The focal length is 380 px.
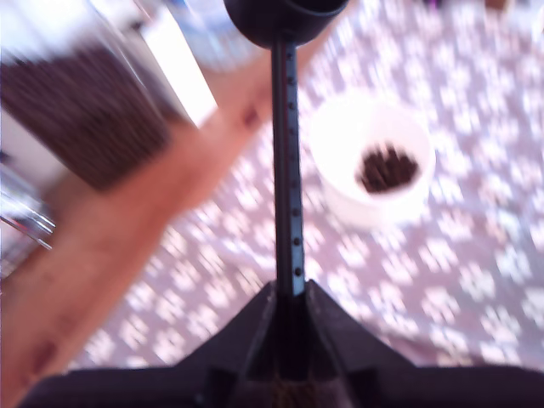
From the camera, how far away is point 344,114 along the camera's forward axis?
0.418 metres

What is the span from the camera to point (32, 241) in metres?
0.497

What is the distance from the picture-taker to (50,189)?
533mm

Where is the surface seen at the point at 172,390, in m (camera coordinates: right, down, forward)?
(-0.015, 0.026, 0.055)

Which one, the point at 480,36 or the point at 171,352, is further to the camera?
the point at 480,36

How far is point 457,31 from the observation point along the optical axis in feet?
1.656

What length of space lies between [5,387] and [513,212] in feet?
1.851

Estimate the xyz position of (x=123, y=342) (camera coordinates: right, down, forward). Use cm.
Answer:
(-16.2, 14.0, 40.7)

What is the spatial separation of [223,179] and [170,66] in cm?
18.4

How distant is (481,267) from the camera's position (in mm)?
369

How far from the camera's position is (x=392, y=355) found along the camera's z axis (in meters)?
0.082

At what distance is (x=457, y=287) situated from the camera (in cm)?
36.5

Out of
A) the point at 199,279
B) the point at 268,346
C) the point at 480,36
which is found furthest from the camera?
the point at 480,36

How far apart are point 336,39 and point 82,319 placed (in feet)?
1.585

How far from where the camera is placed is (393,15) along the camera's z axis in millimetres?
542

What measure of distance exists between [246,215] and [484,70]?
0.339 metres

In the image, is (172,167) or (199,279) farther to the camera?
(172,167)

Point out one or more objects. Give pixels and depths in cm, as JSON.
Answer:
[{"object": "spoon", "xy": [286, 153], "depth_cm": 12.6}]
